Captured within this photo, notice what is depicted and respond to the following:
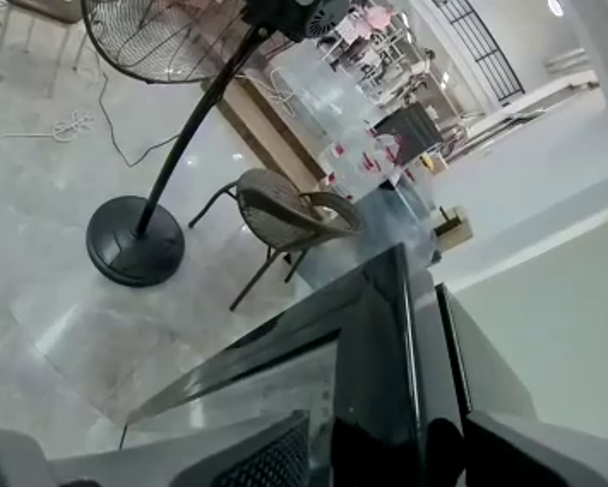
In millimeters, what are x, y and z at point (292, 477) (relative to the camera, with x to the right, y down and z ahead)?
(-12, 94, 84)

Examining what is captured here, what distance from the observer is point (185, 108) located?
1733 mm

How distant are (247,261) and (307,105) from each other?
73.85 inches

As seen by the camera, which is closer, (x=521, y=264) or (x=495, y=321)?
(x=495, y=321)

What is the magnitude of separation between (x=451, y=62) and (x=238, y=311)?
7483 mm

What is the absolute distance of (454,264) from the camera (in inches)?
48.86

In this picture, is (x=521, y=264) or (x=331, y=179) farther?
(x=331, y=179)

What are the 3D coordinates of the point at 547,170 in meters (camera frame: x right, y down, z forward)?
(1.483, -0.554, 1.180)

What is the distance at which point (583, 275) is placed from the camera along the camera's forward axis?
26.41 inches

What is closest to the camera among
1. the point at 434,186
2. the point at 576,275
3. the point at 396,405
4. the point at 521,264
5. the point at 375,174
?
the point at 396,405

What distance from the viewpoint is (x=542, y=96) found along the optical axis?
13.992 ft

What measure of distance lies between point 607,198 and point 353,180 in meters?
1.638

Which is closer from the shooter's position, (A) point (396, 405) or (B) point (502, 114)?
(A) point (396, 405)

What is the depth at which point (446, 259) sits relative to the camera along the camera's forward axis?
1258 millimetres

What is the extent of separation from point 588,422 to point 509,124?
6192 mm

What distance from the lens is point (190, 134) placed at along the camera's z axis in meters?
0.768

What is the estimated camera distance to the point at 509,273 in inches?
41.58

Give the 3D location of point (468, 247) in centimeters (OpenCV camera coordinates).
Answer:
(85.7, -0.2, 119.0)

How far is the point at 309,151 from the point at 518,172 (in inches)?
65.52

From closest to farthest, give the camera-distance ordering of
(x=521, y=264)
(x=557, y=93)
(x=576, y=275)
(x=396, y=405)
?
(x=396, y=405) < (x=576, y=275) < (x=521, y=264) < (x=557, y=93)

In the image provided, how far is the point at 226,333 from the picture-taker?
1148 millimetres

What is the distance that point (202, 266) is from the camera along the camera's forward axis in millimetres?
1265

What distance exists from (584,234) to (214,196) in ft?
5.884
